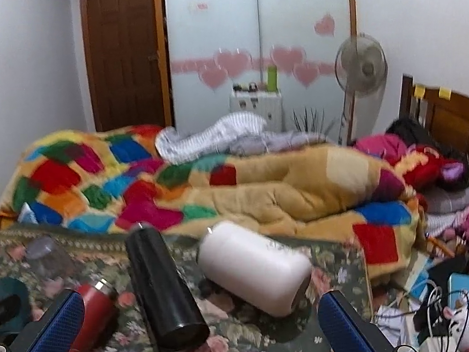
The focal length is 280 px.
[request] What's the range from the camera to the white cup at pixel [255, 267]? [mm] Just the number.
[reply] 299
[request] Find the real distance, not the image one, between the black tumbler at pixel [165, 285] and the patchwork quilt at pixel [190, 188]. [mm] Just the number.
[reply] 495
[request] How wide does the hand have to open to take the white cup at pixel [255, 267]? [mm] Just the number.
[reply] 79
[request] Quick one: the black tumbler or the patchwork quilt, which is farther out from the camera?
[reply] patchwork quilt
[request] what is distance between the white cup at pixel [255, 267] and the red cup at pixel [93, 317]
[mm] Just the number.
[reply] 193
